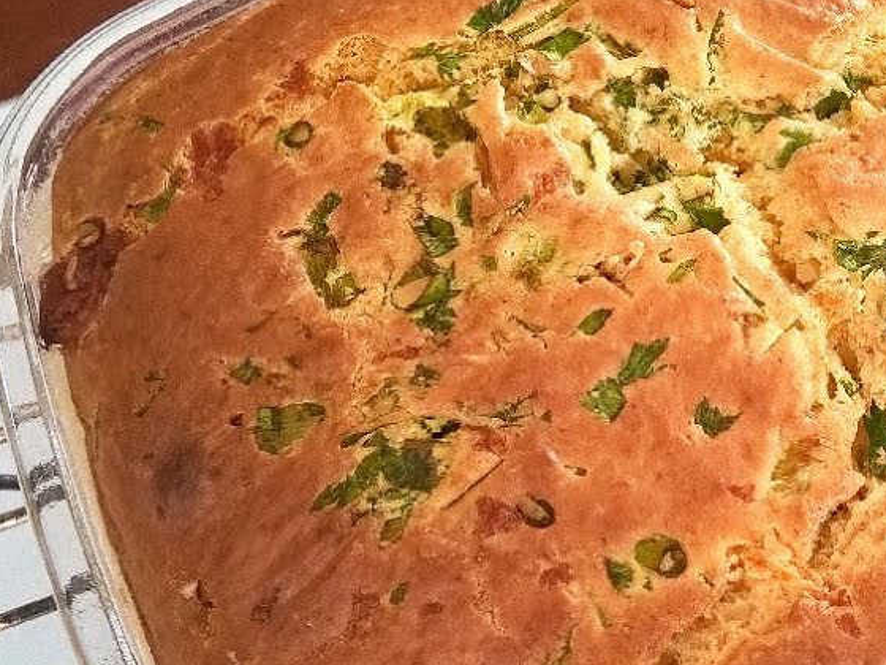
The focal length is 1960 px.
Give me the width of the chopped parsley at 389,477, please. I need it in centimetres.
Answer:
About 1.4 cm.
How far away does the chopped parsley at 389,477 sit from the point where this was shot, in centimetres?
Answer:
It's 30.5 cm away.
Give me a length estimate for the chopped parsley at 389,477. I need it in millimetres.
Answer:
Best guess, 26 mm.
